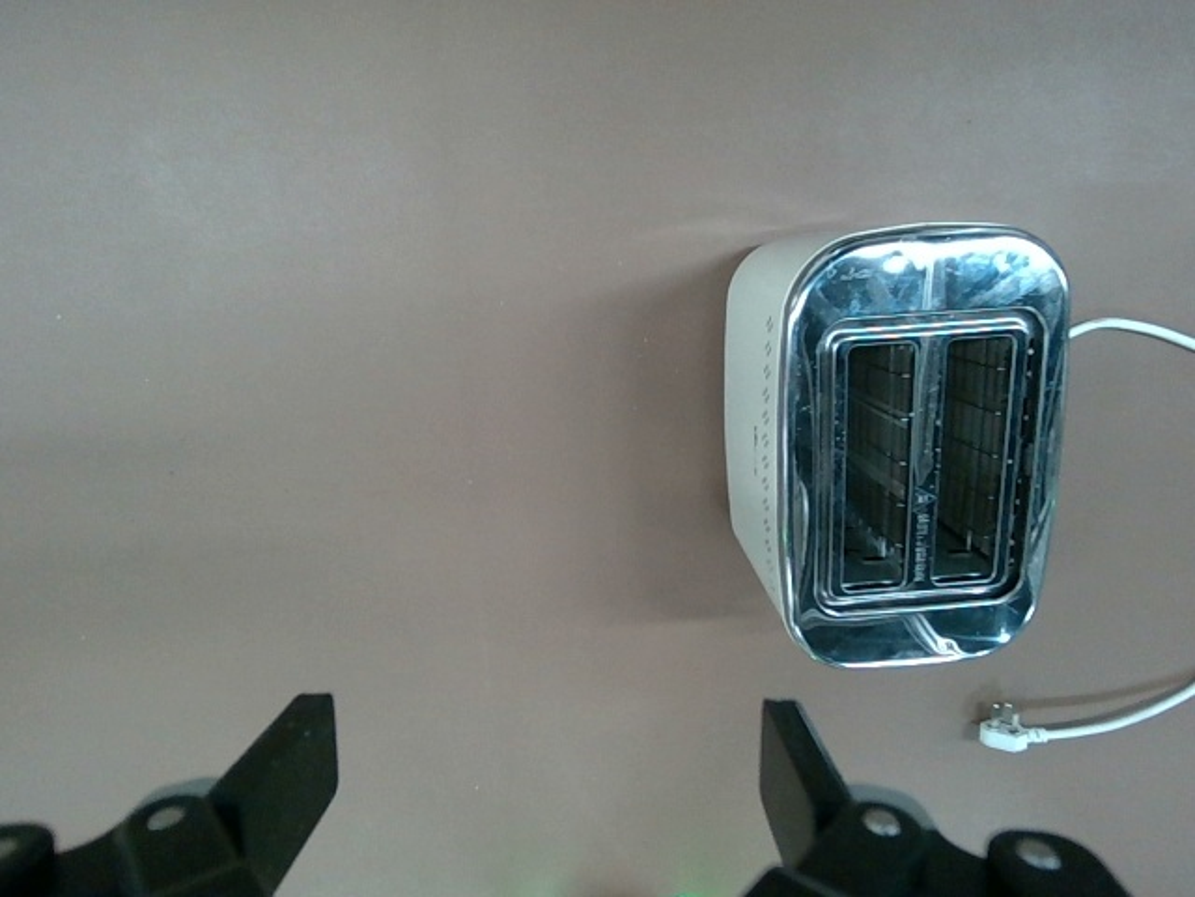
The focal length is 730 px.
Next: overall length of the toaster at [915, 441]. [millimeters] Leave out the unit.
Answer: 247
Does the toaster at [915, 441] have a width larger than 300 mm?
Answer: no
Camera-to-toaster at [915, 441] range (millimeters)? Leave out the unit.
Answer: 385
